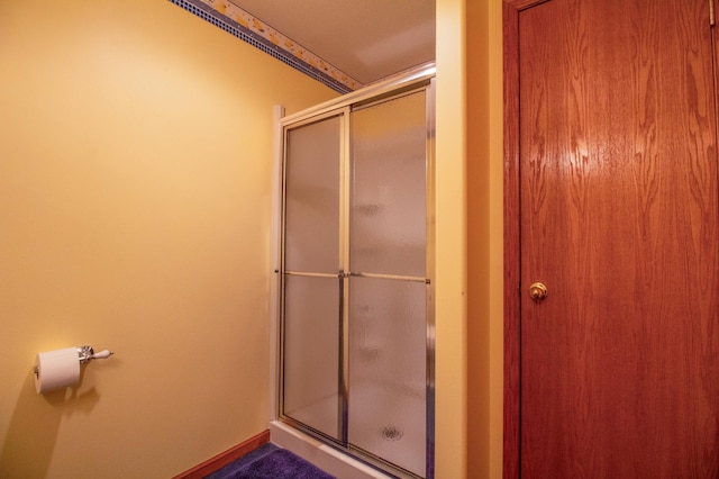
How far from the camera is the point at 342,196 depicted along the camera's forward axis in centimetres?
179

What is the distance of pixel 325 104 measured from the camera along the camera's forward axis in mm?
1865

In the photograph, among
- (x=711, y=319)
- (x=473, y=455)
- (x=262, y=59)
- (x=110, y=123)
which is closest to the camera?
(x=711, y=319)

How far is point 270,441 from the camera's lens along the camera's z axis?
2010mm

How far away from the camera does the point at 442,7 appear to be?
1246 millimetres

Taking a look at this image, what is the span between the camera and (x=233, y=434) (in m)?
1.85

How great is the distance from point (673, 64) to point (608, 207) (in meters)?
0.47

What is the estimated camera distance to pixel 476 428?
1.23 meters

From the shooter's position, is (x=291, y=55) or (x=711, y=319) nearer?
(x=711, y=319)

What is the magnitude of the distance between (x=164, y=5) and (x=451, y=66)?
4.82 ft

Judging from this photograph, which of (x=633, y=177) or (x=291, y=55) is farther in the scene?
(x=291, y=55)

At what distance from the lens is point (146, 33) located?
154 centimetres

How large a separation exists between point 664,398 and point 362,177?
57.3 inches

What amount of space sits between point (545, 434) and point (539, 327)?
0.39 metres

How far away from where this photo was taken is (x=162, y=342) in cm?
158

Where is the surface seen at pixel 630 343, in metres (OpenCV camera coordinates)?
(0.90, 0.35, 1.06)

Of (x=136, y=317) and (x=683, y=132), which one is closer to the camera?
(x=683, y=132)

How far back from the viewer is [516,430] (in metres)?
1.25

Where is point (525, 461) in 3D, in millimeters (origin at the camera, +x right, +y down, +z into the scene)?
(639, 856, 1231)

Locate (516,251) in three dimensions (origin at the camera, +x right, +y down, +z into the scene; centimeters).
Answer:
(62, 5, 126)

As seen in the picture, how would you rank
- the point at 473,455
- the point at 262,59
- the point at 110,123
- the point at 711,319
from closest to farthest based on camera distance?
the point at 711,319 → the point at 473,455 → the point at 110,123 → the point at 262,59

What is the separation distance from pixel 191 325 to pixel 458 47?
5.88 feet

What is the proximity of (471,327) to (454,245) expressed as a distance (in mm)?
321
